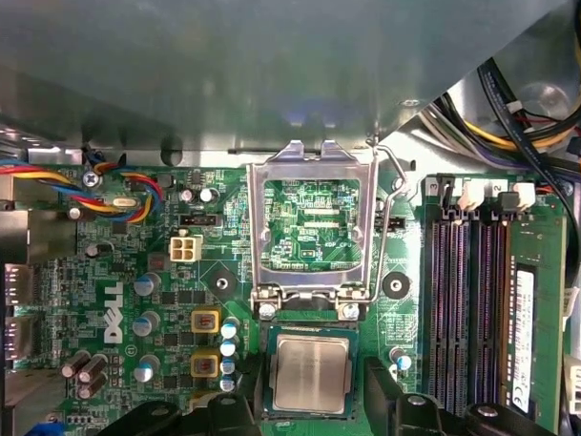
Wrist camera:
<question>Using depth, how far is the spot at pixel [362, 205] from the spot at pixel [10, 316]?
Options: 15.5 centimeters | 21.7 centimeters</question>
<answer>15.5 centimeters</answer>
<question>Using depth, how far is the green motherboard at pixel [131, 274] from the cpu at pixel [311, 372]?
Options: 17.0 centimeters | 8.8 centimeters | 32.7 centimeters</question>
<answer>8.8 centimeters</answer>
<question>Using depth, how far is the spot at pixel [556, 50] from the spot at pixel [158, 425]?
Options: 22.4 centimeters | 35.5 centimeters</question>
<answer>22.4 centimeters</answer>
